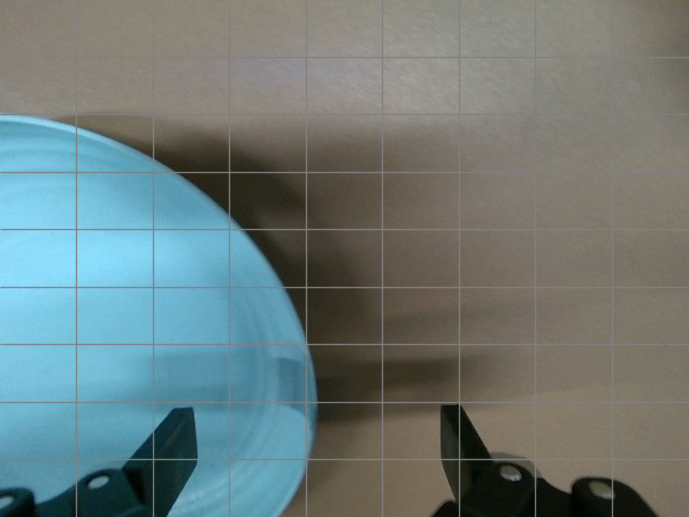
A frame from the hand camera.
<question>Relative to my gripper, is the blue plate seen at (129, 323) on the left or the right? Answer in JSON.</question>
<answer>{"estimate": "left"}</answer>
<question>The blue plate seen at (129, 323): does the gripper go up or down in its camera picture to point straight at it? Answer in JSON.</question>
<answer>{"estimate": "up"}</answer>
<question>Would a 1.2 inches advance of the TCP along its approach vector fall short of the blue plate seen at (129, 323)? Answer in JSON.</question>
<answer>{"estimate": false}</answer>
